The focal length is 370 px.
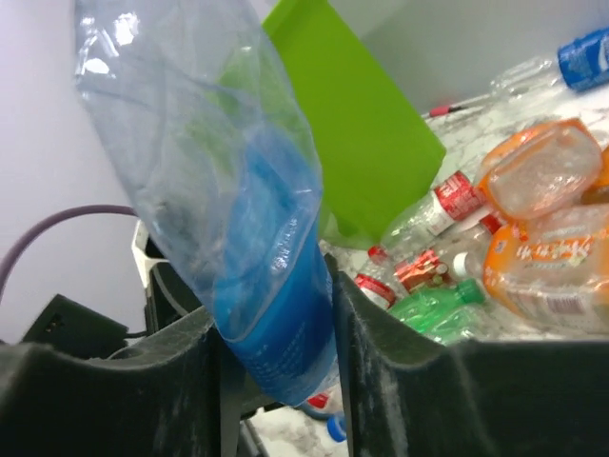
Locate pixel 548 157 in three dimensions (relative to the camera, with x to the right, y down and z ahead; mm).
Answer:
(229, -70, 351)

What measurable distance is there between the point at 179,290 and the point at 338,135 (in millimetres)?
396

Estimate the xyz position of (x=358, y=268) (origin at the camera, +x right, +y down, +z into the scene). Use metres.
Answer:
(0.093, 0.067, 0.684)

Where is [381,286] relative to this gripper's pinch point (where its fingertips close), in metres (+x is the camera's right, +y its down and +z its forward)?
(0.110, 0.058, 0.379)

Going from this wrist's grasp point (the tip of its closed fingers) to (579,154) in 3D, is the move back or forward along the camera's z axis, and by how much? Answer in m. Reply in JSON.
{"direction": "forward", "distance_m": 0.190}

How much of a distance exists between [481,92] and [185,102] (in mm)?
743

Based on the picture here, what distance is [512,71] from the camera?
558mm

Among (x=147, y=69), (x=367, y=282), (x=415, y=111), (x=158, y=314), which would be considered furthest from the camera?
(x=415, y=111)

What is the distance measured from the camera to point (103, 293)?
2.354ft

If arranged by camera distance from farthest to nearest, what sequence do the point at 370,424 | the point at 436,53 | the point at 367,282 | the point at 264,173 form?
the point at 436,53 → the point at 367,282 → the point at 264,173 → the point at 370,424

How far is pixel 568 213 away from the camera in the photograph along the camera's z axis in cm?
34.4

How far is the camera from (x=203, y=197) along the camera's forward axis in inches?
3.64

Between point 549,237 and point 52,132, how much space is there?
0.75 meters

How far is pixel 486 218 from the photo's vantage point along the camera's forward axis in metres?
0.46

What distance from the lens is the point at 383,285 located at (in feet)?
1.73

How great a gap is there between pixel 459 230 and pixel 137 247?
44.1 cm

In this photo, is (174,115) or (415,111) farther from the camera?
(415,111)

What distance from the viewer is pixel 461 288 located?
0.42m

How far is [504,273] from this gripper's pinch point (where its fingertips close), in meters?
0.29

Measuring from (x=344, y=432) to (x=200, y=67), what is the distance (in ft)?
1.50

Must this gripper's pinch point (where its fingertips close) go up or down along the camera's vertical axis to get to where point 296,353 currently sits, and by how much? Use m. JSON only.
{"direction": "down", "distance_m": 0.022}

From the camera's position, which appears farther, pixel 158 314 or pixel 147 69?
pixel 158 314

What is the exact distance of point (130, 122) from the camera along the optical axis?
0.266 ft

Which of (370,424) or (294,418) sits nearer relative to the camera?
(370,424)

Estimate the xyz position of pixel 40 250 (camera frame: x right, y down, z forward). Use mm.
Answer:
(-474, 35, 654)

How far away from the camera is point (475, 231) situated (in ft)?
1.51

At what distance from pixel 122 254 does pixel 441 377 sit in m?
0.79
